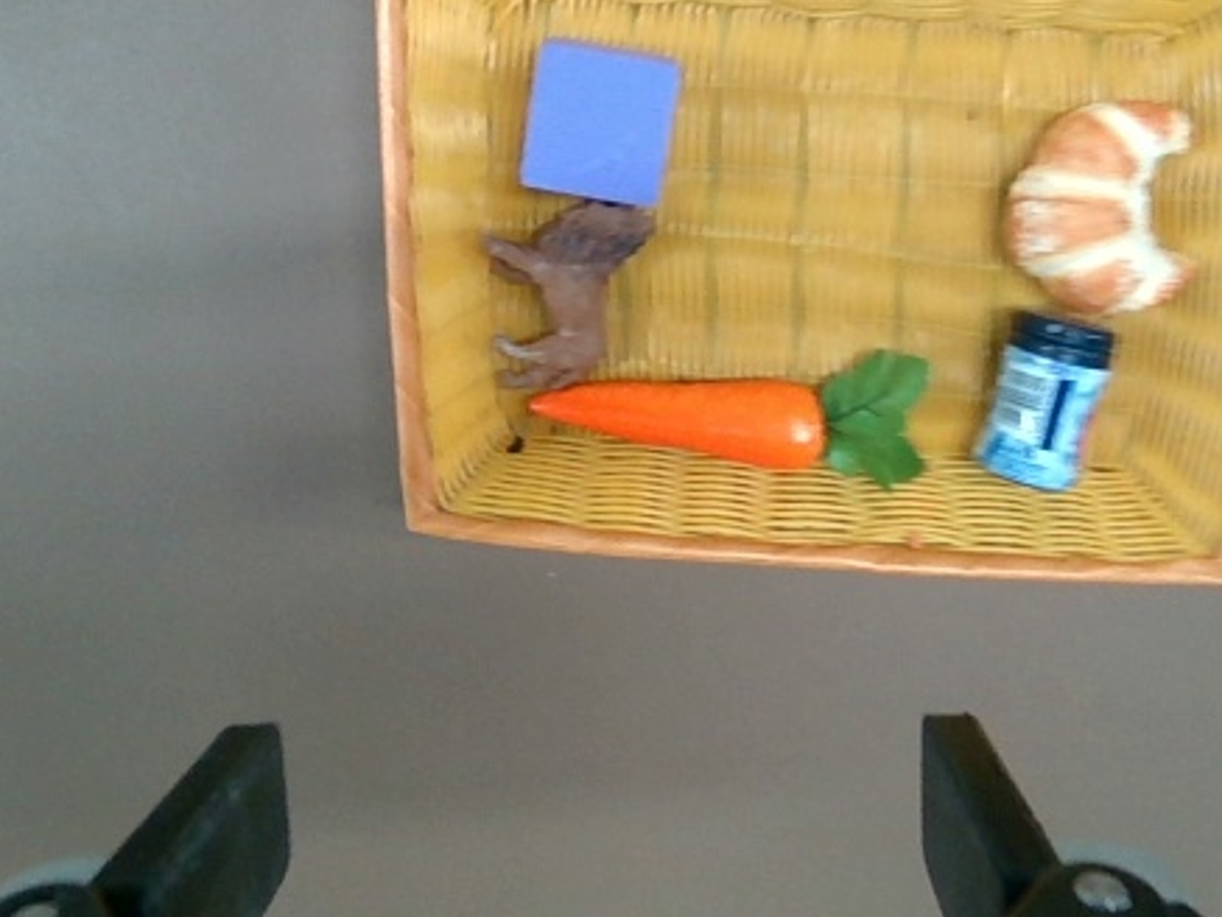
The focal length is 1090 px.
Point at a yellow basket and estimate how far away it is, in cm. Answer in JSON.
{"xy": [876, 57], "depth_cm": 50.8}
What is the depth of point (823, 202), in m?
0.524
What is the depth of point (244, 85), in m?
0.524
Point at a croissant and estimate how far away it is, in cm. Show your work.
Location: (1080, 208)
Endpoints: (1096, 105), (1100, 314)
Span in pixels = √((1100 - 1096)² + (314 - 105)²) = 209 px
Actual span ≈ 9.4 cm
Distance = focal length × actual span / span in pixels = 1090 × 9.4 / 209 = 49.0 cm
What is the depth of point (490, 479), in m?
0.525
